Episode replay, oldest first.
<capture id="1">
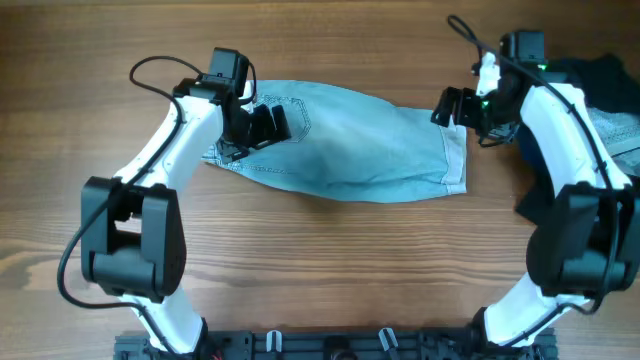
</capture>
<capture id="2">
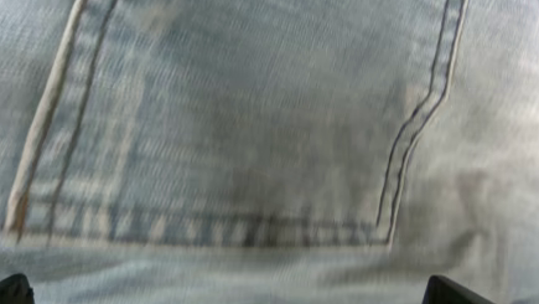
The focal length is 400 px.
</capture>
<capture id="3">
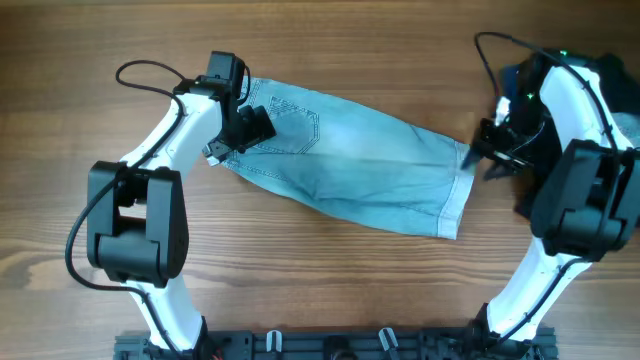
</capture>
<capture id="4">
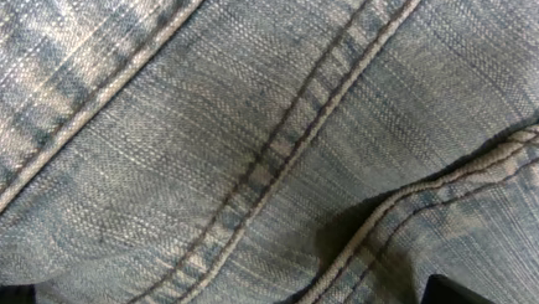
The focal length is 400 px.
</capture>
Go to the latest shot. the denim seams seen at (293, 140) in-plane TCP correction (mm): right 14 / up 35
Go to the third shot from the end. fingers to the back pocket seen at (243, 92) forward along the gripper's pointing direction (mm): 70
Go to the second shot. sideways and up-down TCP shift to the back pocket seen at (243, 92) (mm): right 5 / up 28
